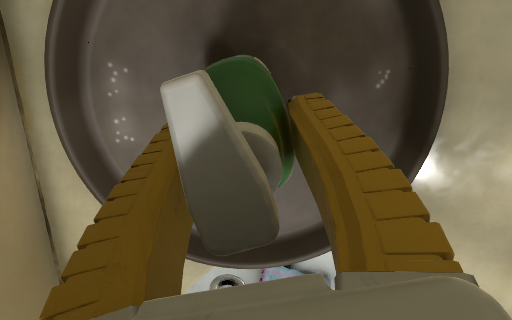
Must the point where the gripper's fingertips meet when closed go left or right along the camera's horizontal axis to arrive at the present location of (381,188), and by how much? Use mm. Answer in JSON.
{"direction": "right", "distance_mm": 40}

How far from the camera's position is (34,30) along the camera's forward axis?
23.8 centimetres

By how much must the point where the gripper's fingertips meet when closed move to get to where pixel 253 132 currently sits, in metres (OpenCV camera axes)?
(0.005, 0.006, -0.062)

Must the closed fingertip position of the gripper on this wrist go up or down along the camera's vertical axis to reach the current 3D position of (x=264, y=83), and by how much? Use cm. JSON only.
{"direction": "up", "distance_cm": 2.2}

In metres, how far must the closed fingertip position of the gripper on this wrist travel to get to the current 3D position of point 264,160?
0.064

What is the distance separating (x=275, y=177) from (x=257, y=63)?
71 mm

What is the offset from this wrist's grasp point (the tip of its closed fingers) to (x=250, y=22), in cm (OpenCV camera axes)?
(0.1, -9.2, 6.6)

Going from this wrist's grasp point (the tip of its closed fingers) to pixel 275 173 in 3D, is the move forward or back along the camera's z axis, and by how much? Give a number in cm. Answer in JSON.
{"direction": "back", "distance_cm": 5.9}

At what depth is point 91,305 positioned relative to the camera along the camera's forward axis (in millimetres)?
68

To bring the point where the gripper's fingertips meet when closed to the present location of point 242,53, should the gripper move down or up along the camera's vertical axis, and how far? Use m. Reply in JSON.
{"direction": "up", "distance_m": 0.071}

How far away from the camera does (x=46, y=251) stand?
0.299 metres

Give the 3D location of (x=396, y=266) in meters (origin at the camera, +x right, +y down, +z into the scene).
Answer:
(0.029, 0.022, 0.061)

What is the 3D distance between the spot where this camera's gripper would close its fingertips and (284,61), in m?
0.104

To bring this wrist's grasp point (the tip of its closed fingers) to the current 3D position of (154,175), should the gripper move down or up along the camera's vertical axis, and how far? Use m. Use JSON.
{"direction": "down", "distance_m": 0.021}

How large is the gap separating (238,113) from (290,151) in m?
0.040

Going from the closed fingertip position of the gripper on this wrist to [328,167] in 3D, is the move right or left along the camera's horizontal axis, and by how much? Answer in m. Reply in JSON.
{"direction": "right", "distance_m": 0.029}

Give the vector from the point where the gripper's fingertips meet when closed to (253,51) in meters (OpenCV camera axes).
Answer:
(0.003, -0.072, 0.073)

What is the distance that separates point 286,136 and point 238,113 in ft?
0.108

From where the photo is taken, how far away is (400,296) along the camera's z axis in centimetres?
4.5

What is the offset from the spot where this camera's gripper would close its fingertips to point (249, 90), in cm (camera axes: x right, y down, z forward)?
(0.2, -1.7, -2.9)
